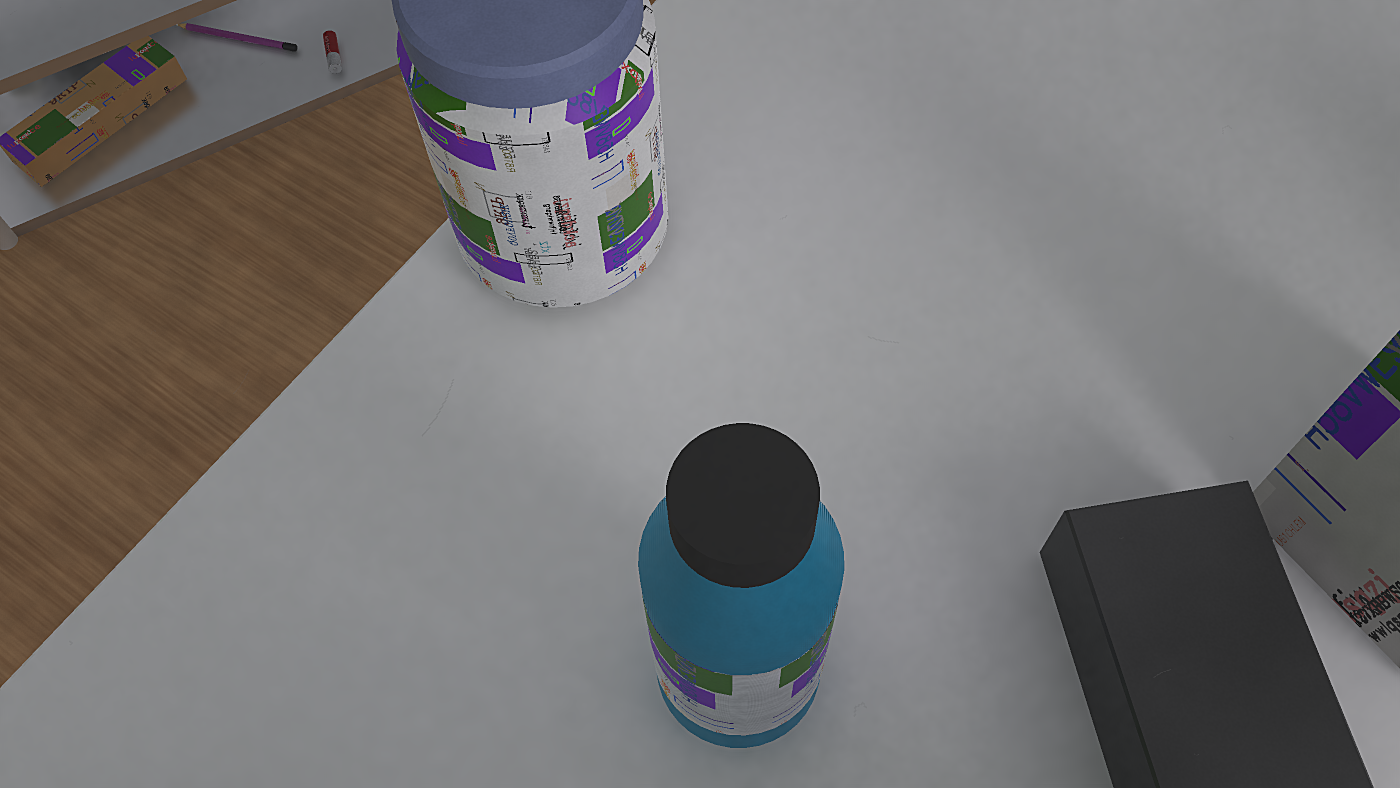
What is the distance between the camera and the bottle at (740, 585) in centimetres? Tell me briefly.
Close to 24.8 centimetres.

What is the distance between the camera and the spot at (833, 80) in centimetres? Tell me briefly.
Close to 44.9 centimetres.

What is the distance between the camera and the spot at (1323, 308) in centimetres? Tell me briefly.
Close to 40.0 centimetres.

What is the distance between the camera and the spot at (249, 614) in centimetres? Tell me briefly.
Close to 35.9 centimetres.

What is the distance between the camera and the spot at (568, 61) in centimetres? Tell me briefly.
Close to 31.2 centimetres.

